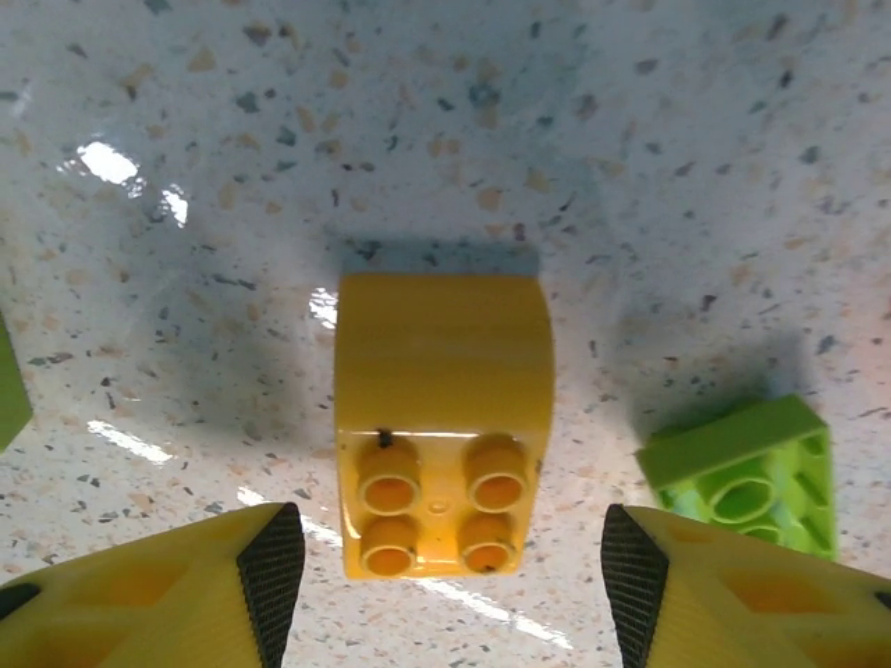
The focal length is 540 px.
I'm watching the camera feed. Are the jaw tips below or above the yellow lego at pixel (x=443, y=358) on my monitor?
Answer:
Below
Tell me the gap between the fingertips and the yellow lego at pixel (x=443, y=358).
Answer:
Roughly 3.5 cm
